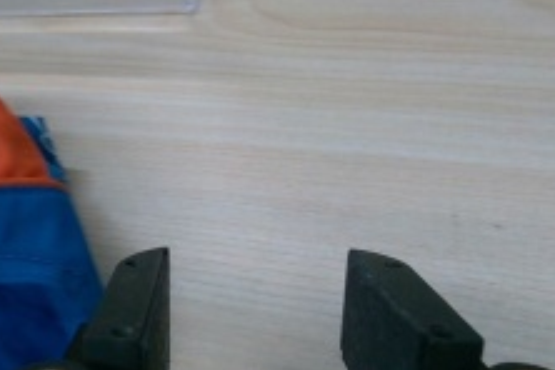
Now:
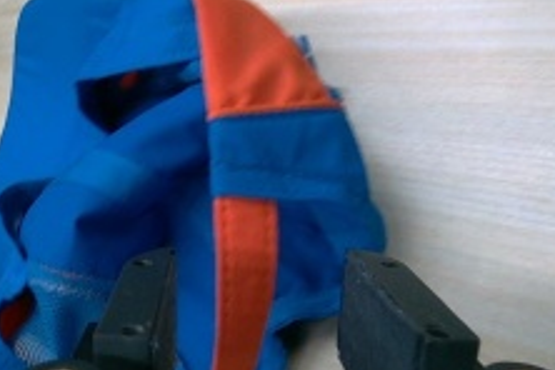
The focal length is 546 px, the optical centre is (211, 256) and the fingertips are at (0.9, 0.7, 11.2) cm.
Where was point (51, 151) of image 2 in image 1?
out of view
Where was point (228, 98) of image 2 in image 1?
out of view
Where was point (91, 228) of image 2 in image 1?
out of view
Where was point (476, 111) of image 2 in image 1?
[201, 197]
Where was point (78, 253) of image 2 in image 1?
out of view
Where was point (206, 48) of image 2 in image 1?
out of view
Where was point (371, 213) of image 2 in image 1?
[91, 297]
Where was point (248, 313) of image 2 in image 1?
out of view
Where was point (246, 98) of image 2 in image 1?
out of view
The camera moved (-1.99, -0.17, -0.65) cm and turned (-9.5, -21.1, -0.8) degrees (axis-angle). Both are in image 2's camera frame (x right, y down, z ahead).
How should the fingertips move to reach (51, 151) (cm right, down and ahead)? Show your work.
In image 1: out of view, so can't triangulate
Depth by eye ≈ 25.8 cm
Right of the camera = (x − centre x) × depth / focal length = (51 − 211) × 25.8 / 546 = -7.6 cm
Down from the camera = (y − centre y) × depth / focal length = (151 − 256) × 25.8 / 546 = -5.0 cm
From the fingertips = (right, down, depth) − fingertips = (-7.6, -5.0, 25.8) − (0.9, 0.7, 11.2) = (-8.5, -5.7, 14.6) cm
Between the fingers? no
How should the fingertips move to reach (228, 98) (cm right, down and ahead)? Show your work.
In image 1: out of view, so can't triangulate
Depth by eye ≈ 13.0 cm
Right of the camera = (x − centre x) × depth / focal length = (228 − 211) × 13.0 / 546 = 0.4 cm
Down from the camera = (y − centre y) × depth / focal length = (98 − 256) × 13.0 / 546 = -3.8 cm
From the fingertips = (right, down, depth) − fingertips = (0.4, -3.8, 13.0) − (0.9, 0.7, 11.2) = (-0.5, -4.5, 1.8) cm
Between the fingers? no
